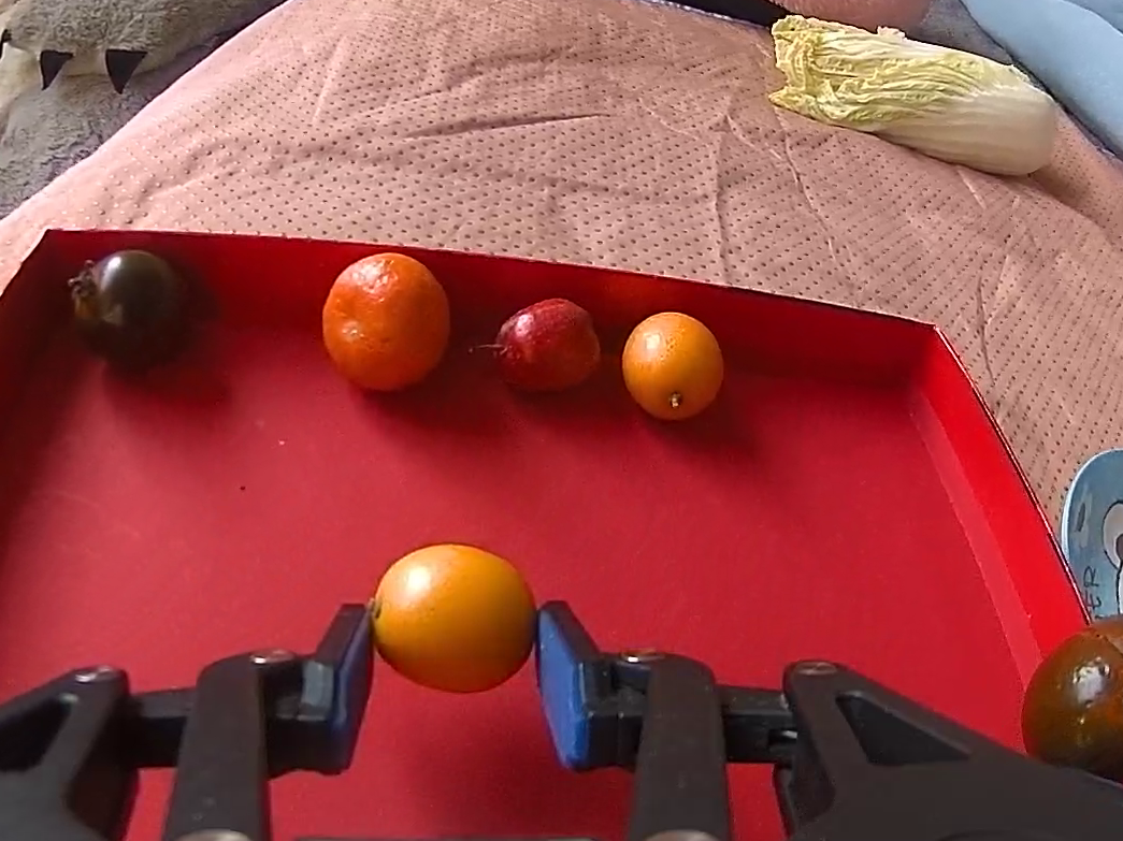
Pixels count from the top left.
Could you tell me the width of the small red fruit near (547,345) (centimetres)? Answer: 3.3
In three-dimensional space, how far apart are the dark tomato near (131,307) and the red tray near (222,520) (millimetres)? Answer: 72
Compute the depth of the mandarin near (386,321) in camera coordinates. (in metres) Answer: 0.232
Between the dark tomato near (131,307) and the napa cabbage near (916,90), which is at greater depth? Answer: napa cabbage
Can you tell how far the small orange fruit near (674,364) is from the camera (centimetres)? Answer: 24.2
